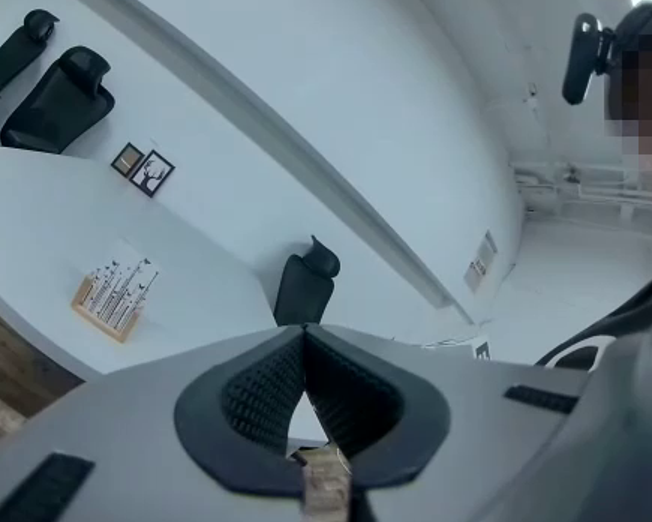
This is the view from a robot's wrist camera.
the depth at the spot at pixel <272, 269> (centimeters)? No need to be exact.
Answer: Maybe 124 centimeters.
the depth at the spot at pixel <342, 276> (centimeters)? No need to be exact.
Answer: Maybe 145 centimeters.
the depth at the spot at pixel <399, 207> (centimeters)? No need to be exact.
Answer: Maybe 130 centimeters.
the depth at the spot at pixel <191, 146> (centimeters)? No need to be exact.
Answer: Maybe 88 centimeters.
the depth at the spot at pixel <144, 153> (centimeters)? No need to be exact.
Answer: Maybe 80 centimeters.
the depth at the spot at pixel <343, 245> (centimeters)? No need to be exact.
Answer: Maybe 138 centimeters.
